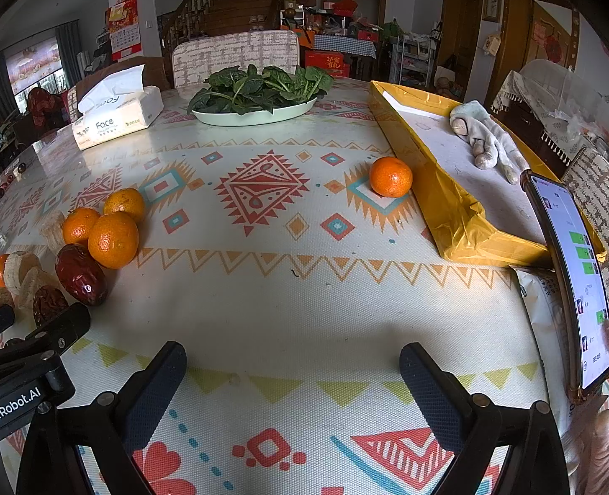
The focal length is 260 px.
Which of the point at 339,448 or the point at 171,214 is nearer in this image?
the point at 339,448

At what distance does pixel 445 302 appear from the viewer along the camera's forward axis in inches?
5.11

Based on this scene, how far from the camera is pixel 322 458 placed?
7.9 cm

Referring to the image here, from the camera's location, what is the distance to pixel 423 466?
0.239 feet

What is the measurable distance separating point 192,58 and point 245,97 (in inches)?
25.20

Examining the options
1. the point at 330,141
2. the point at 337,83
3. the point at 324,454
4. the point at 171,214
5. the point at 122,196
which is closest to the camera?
the point at 324,454

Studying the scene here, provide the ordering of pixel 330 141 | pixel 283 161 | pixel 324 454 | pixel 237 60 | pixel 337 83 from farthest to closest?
pixel 237 60, pixel 337 83, pixel 330 141, pixel 283 161, pixel 324 454

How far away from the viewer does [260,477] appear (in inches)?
2.83

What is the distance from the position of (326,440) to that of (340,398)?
0.066 ft

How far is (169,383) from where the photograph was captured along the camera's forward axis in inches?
3.12

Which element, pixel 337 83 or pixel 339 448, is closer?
pixel 339 448

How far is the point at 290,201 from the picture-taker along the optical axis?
0.181 meters

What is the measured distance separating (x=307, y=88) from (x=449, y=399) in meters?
0.322

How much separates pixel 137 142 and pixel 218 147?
141 mm

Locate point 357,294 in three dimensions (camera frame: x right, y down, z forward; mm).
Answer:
(28, 24, 133)

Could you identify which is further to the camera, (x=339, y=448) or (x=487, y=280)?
(x=487, y=280)

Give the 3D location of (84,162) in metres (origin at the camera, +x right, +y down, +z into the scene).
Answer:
(-0.310, -0.131, 0.252)

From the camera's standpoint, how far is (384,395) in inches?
3.83

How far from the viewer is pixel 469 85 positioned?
1968 mm

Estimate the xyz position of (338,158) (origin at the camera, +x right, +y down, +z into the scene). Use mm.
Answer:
(31, -82, 226)

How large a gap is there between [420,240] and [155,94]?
42.0 cm

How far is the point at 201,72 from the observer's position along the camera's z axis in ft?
2.070

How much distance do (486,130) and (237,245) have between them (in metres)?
0.336
